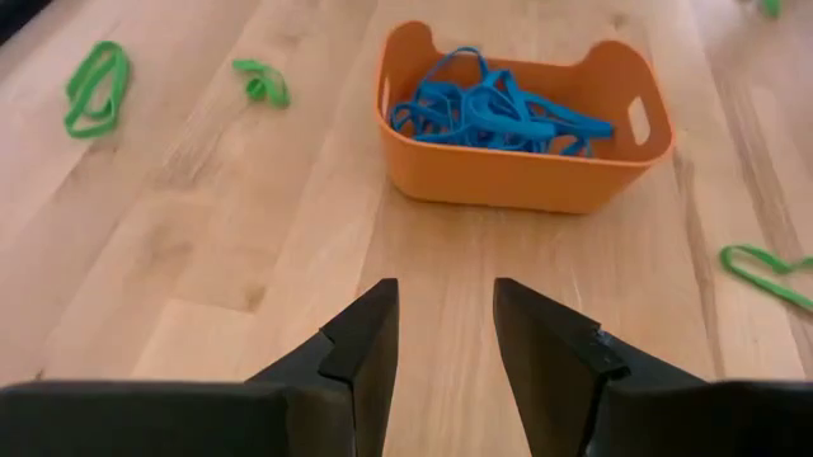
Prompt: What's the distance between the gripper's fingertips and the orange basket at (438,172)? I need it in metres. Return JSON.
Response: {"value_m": 0.117}

